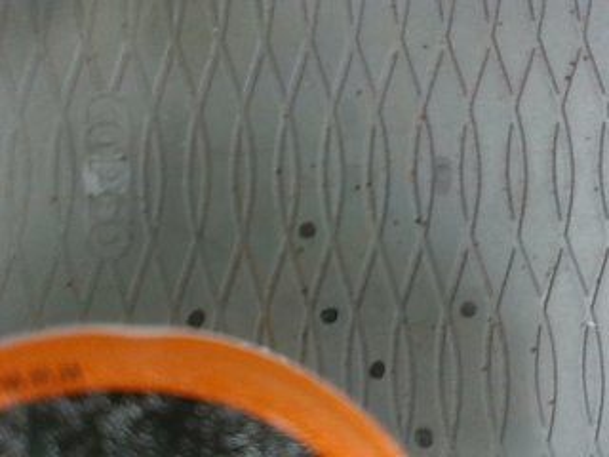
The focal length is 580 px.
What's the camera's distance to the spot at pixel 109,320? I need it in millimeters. Depth: 128 millimeters.
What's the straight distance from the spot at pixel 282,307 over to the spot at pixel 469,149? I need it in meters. I get 0.05 meters.
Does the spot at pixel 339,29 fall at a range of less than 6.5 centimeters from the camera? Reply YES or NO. NO.
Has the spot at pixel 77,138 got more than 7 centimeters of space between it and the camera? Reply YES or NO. YES.
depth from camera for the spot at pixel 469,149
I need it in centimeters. Looks like 13 centimeters.
